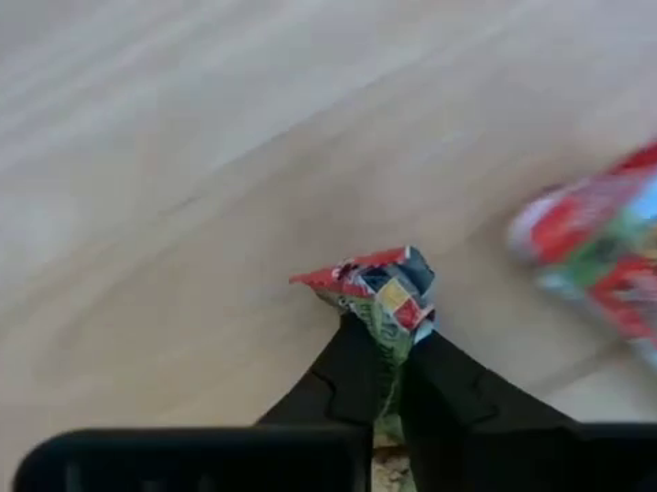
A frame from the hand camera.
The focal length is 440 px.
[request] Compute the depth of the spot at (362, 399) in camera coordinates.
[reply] 6.5 cm
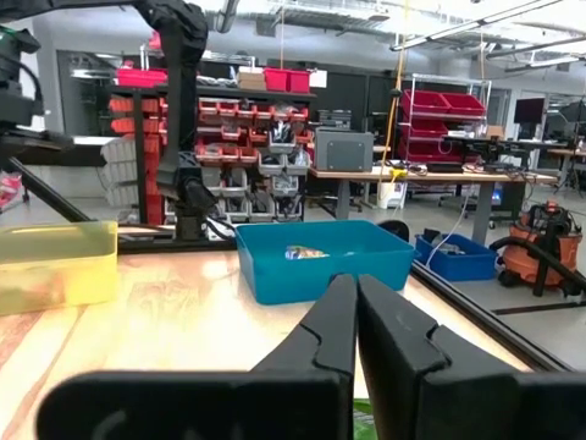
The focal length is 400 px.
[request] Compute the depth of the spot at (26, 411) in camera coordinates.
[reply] 35.4 cm
